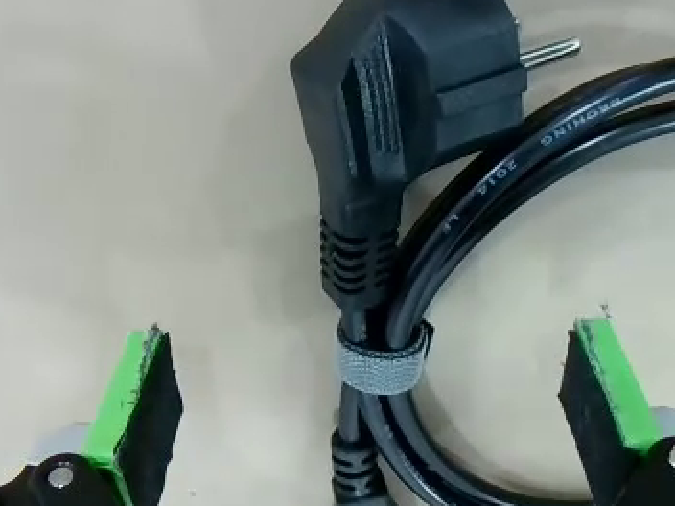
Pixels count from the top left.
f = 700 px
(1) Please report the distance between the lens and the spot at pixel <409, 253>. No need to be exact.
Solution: 14 centimeters
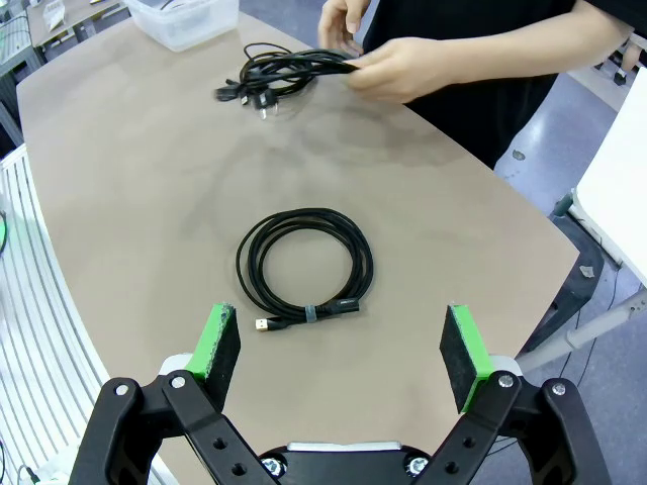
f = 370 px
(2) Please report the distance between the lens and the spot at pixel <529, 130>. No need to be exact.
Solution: 194 centimeters
